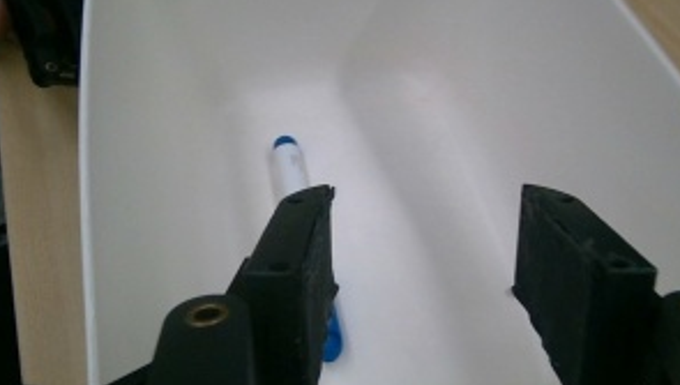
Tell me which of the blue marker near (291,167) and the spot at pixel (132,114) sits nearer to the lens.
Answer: The spot at pixel (132,114)
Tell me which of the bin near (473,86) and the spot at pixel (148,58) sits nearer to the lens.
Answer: The spot at pixel (148,58)
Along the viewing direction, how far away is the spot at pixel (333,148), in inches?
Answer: 12.3 in
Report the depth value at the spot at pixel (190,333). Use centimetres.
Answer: 6.6 cm
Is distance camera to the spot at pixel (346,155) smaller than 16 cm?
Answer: No
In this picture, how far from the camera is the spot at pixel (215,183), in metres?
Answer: 0.284 m
